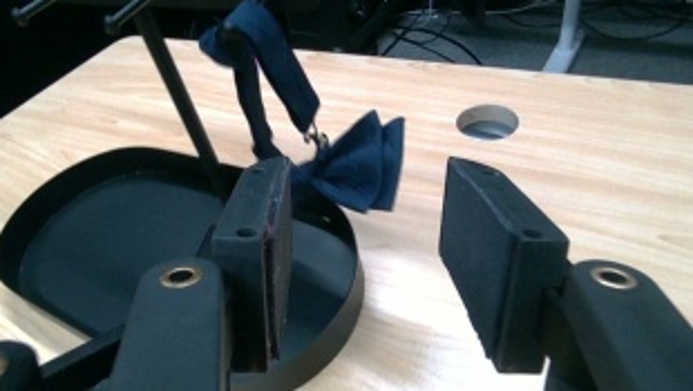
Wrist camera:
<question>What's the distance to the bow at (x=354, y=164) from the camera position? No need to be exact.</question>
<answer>24 centimetres</answer>
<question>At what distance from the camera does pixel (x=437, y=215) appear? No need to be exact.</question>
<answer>34 centimetres</answer>
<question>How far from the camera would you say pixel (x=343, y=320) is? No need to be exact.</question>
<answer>27 centimetres</answer>
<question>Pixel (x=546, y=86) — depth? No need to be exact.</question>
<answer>43 centimetres</answer>
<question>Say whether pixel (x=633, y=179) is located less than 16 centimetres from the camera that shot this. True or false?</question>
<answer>false</answer>
